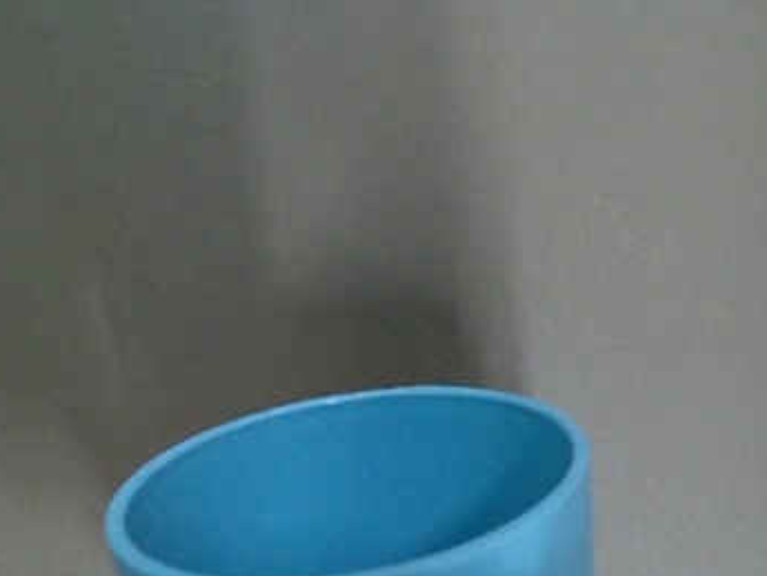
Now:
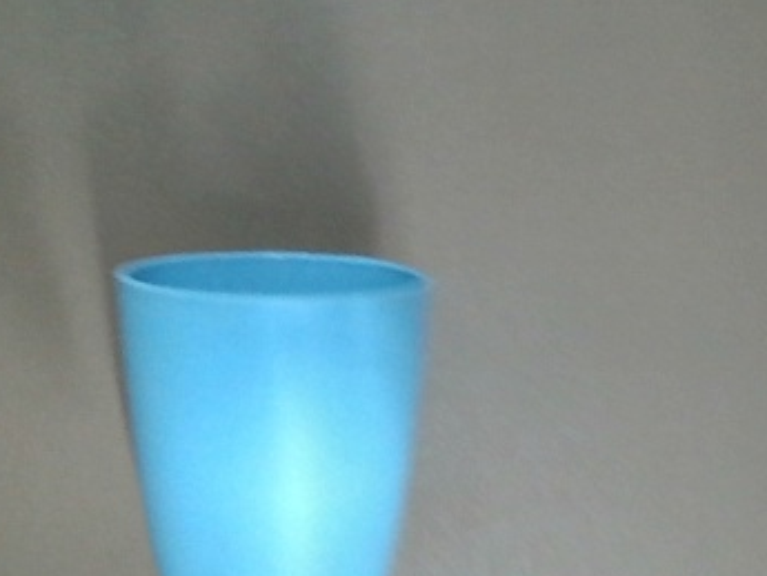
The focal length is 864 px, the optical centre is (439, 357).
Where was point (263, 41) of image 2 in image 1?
[387, 147]
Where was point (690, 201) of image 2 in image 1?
out of view
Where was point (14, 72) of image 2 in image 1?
[67, 161]
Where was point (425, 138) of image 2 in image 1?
[580, 284]
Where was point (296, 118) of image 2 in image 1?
[420, 247]
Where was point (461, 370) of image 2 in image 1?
out of view
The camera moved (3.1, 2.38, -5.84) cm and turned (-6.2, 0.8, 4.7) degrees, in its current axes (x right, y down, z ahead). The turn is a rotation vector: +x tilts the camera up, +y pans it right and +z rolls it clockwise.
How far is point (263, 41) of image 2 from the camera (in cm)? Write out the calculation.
Match in image 1: (387, 147)
Lens distortion: small
Corrected for the turn = (387, 147) rotated by (6.2, -0.8, -4.7) degrees = (351, 50)
Disparity in x = 351 − 263 = 88 px
Pixels from centre = 351 − 439 = -88 px
Depth = (focal length × move right − pixels from centre × move ahead) / disparity = (864 × 3.1 − (-88) × (-5.84)) / 88 = (2678.4 − 513.92) / 88 = 2164.48 / 88 = 24.6 cm
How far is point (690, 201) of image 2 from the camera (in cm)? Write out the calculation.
Match in image 1: out of view, so can't triangulate
Depth ≈ 26.6 cm
